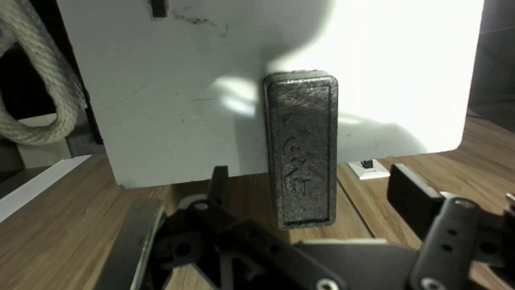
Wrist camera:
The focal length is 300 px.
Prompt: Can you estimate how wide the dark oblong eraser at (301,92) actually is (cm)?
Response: 5 centimetres

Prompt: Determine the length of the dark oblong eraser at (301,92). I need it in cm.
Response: 12 centimetres

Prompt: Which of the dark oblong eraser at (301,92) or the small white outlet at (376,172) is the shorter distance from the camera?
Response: the dark oblong eraser

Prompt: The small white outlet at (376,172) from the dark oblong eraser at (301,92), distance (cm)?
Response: 64 centimetres

